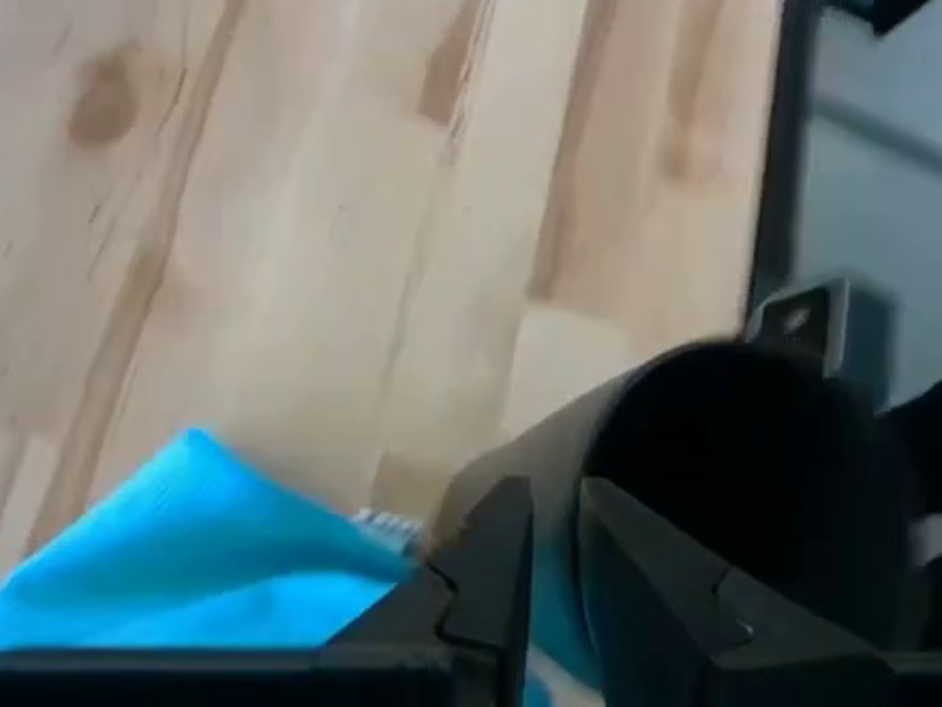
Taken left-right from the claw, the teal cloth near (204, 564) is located 0.093 metres left.
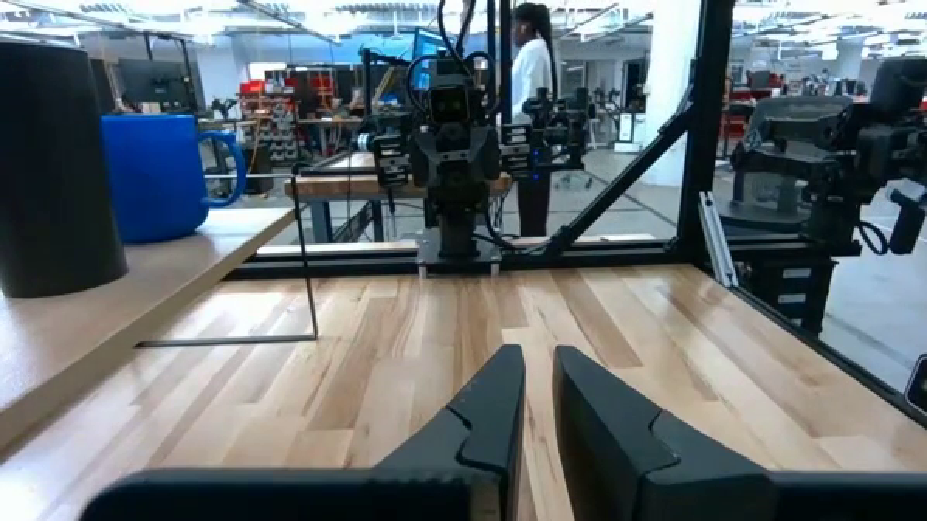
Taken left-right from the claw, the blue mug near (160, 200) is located 0.271 metres left.
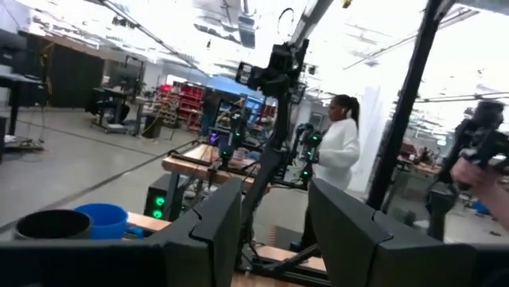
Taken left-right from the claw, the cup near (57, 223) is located 0.278 metres left.
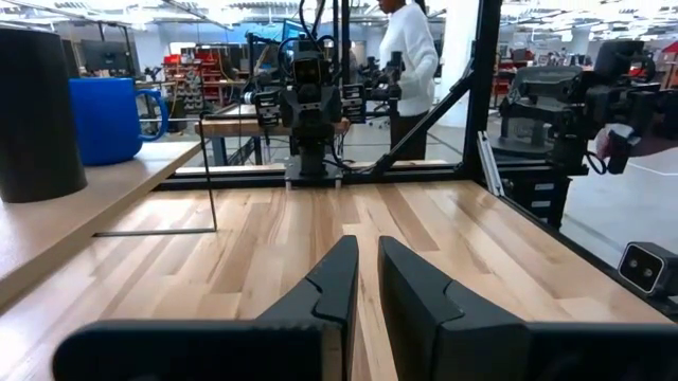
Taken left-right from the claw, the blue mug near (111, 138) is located 0.270 metres left.
